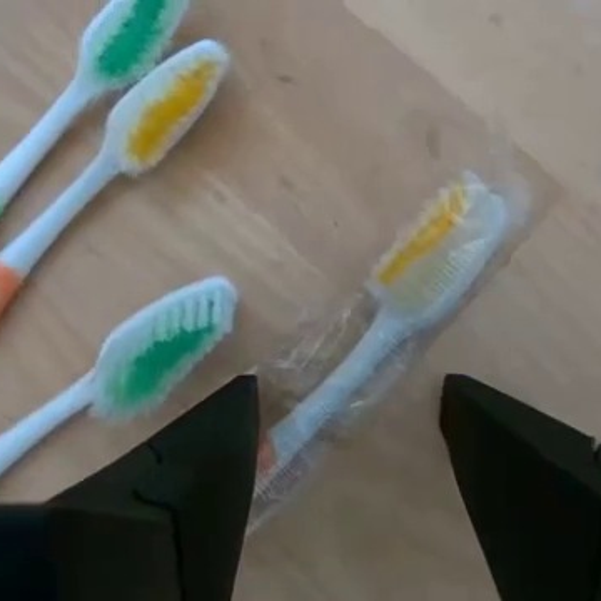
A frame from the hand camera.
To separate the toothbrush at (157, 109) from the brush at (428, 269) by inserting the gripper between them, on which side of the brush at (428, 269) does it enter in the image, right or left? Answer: left
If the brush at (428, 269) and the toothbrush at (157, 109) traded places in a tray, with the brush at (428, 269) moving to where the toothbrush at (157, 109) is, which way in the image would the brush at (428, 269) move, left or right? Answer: left
